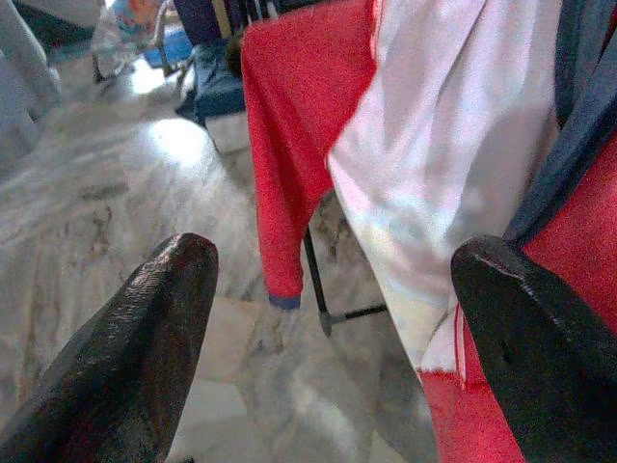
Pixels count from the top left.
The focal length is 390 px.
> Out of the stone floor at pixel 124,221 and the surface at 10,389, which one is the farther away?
the stone floor at pixel 124,221
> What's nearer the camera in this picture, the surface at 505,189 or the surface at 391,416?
the surface at 505,189
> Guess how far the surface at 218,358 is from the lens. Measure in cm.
88.0 cm
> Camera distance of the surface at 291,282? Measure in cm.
38.1 cm
